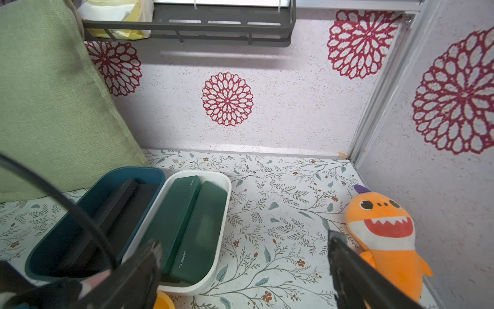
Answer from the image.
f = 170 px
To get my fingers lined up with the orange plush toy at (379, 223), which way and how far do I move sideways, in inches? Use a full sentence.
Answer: The side offset from the fingertips to the orange plush toy works out to 10.1 inches right.
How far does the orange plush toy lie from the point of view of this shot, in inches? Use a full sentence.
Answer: The image puts the orange plush toy at a depth of 13.0 inches.
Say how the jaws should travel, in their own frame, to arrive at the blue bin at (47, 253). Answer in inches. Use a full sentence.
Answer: For the tool tip to get to the blue bin, move it 14.2 inches left, 8.1 inches down and 5.4 inches forward.
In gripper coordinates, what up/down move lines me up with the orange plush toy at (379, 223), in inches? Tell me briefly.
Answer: Move 6.9 inches down.
